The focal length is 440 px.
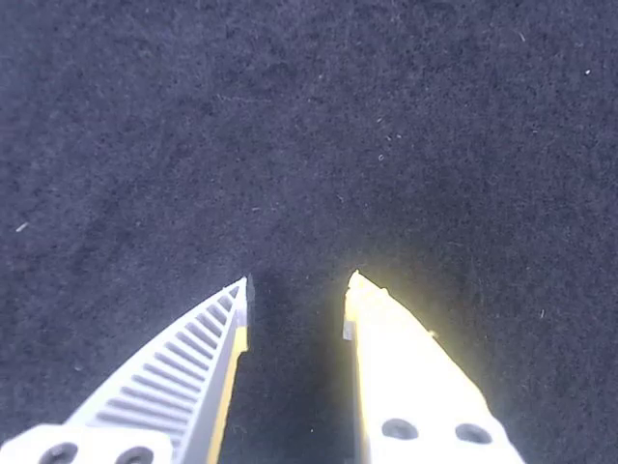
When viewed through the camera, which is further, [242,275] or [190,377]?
[242,275]

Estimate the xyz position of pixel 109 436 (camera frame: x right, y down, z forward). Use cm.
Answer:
(-2.9, 3.2, 6.7)

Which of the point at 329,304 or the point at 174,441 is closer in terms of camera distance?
the point at 174,441

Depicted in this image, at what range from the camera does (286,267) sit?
13.1cm

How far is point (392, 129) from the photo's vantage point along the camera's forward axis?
0.443ft

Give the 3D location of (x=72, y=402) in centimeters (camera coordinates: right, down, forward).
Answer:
(-6.2, 4.9, 12.1)

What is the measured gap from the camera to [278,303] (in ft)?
0.431

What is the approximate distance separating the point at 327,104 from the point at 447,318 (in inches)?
3.09

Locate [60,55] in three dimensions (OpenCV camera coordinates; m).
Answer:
(-0.062, -0.044, 0.115)

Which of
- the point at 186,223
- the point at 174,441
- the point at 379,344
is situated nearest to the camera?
the point at 174,441

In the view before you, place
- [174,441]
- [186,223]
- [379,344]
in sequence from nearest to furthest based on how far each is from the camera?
[174,441] < [379,344] < [186,223]

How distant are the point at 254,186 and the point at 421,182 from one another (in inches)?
2.08

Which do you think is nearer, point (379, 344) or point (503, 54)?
point (379, 344)

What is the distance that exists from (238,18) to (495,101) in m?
0.084

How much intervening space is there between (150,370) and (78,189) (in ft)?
0.186

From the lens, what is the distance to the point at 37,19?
112 mm

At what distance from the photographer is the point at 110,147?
118 mm

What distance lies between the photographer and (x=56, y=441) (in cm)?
6.7

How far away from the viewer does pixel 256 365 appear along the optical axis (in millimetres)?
131

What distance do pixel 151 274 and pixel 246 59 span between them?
0.215 feet

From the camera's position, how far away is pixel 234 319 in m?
0.105

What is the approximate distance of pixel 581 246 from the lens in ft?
0.500

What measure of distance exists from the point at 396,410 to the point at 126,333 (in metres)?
0.079
